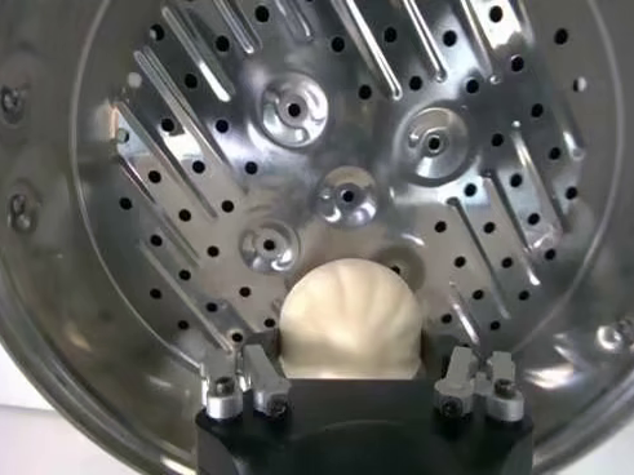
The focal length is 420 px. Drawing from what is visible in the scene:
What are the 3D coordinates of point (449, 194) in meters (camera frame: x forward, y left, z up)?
(0.223, -0.071, 0.023)

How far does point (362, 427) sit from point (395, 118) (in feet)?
0.471

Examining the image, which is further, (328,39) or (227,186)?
(227,186)

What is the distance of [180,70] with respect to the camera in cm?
20.2

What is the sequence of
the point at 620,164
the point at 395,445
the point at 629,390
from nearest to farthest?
1. the point at 395,445
2. the point at 629,390
3. the point at 620,164

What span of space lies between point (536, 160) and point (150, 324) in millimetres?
235

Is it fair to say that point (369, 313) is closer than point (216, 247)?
Yes

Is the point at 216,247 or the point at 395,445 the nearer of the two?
the point at 395,445

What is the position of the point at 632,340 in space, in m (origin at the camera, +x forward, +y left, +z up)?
(0.190, -0.146, -0.047)

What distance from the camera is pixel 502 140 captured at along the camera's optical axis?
0.703 feet

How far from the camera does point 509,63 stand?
0.653 ft

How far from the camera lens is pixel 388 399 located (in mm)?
153

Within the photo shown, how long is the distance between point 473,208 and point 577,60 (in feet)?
0.278

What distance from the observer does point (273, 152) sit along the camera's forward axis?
0.711 ft

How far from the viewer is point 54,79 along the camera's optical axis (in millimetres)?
184

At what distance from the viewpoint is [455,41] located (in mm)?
196

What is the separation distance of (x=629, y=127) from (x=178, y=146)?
22.4cm

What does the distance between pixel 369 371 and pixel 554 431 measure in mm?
94

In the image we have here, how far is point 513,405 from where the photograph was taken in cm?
14.2

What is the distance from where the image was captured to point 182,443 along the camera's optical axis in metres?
0.202

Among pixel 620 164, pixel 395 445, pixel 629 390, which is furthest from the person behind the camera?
pixel 620 164

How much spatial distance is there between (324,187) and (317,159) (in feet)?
0.050

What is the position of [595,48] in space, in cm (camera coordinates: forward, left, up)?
(19.3, -13.1, 8.9)
